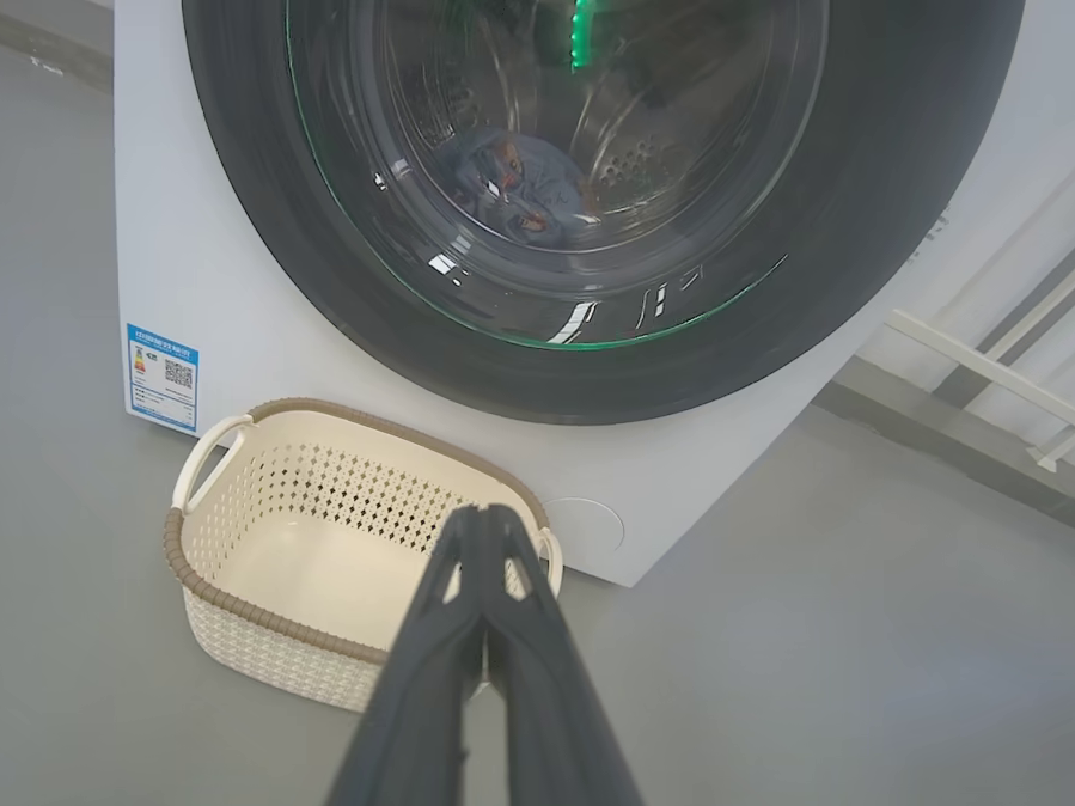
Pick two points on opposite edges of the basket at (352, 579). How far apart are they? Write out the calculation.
Physical span ≈ 23.4 cm
Edge pixels: (311, 699), (405, 429)
Span in the image = √((405 - 311)² + (699 - 429)²) = 286 px
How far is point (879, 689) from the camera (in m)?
0.740
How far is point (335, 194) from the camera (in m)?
0.405
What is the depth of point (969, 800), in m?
0.660
